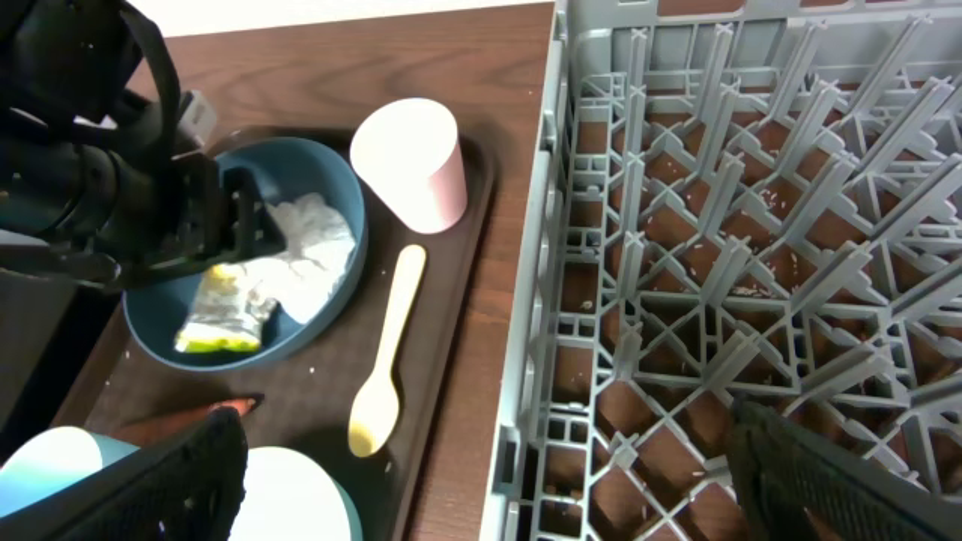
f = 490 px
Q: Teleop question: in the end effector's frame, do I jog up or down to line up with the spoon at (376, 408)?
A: It's down.
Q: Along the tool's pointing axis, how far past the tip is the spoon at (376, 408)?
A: About 7.5 inches.
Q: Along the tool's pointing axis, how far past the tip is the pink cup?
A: About 11.2 inches.
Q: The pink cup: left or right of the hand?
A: For the pink cup, it's left.
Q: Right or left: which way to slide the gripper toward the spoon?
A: Left, that's it.
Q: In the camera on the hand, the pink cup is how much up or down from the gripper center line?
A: You need 0.1 inches up.
